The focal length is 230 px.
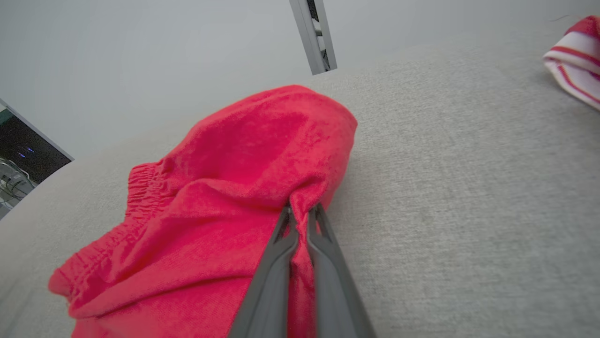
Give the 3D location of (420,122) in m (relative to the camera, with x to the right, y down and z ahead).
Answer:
(0.091, -0.047, 0.170)

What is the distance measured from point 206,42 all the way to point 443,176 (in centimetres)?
62.8

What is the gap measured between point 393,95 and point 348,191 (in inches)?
4.63

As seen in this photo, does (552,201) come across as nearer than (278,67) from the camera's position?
Yes

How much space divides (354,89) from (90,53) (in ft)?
2.436

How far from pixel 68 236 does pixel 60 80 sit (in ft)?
2.308

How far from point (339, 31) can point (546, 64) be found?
1.561ft

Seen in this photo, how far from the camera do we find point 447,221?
0.115 meters

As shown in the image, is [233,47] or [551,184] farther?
[233,47]

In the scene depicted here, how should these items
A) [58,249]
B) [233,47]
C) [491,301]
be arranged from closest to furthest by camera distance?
[491,301] < [58,249] < [233,47]

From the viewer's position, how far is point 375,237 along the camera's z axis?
12.1 centimetres

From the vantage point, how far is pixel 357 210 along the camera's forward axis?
136 millimetres

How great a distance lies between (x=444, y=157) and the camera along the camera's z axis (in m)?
0.142

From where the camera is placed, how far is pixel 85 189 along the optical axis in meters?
0.326

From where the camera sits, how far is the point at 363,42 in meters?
0.542

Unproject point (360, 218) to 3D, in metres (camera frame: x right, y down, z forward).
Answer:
(0.035, 0.019, 0.131)

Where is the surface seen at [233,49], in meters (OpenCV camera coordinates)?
(-0.159, -0.336, 0.568)

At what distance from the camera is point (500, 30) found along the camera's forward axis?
23.8cm

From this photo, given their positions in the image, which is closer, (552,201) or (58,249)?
(552,201)

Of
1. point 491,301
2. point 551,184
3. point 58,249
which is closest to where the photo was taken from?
point 491,301

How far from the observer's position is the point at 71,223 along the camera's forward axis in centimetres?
25.8

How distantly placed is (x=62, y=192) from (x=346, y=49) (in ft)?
2.096

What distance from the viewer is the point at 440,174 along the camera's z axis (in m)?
0.134
